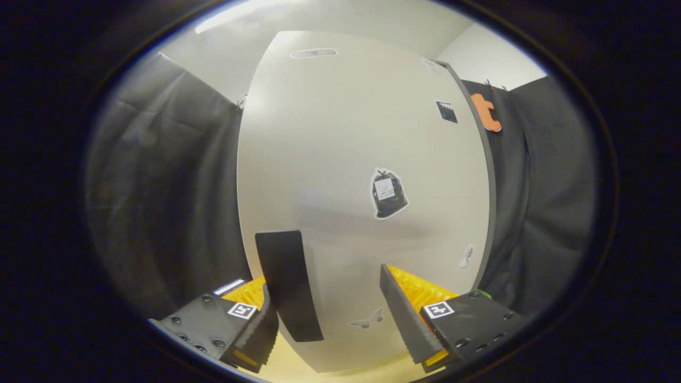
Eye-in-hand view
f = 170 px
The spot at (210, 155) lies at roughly 595 mm from the camera.
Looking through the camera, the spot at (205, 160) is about 561 mm away.
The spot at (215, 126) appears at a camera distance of 614 mm.
